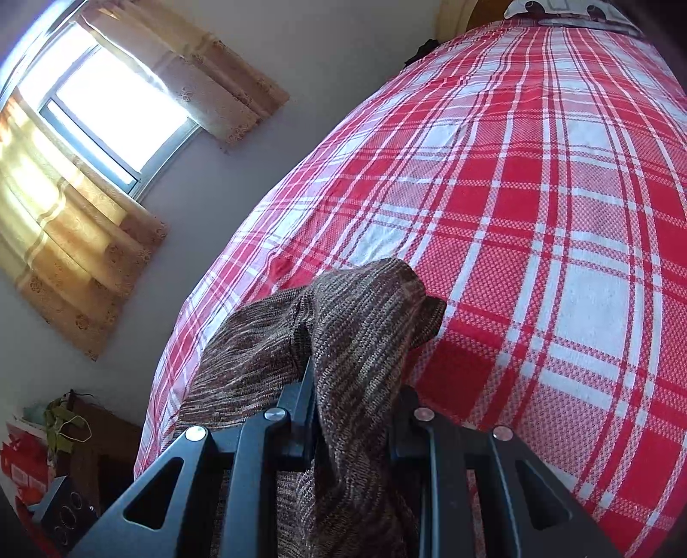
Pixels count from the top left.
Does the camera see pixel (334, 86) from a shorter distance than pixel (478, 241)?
No.
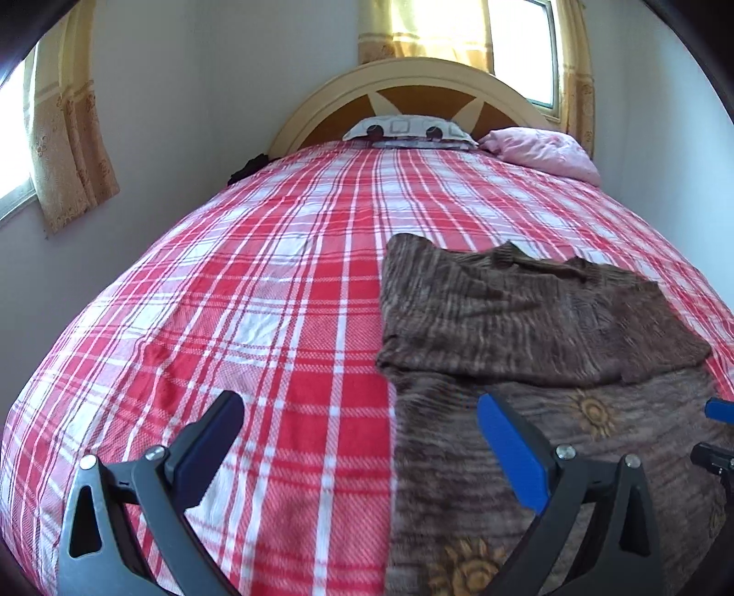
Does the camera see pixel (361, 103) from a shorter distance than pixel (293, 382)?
No.
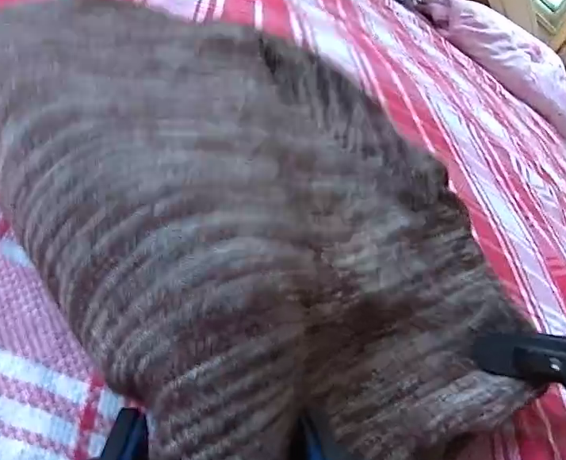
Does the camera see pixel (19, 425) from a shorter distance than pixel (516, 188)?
Yes.
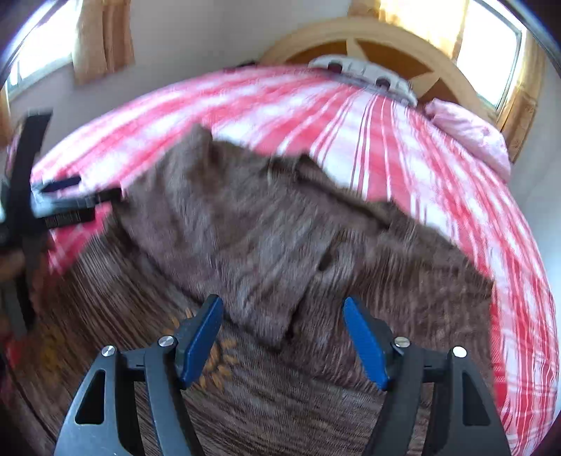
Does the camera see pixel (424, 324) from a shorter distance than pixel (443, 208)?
Yes.
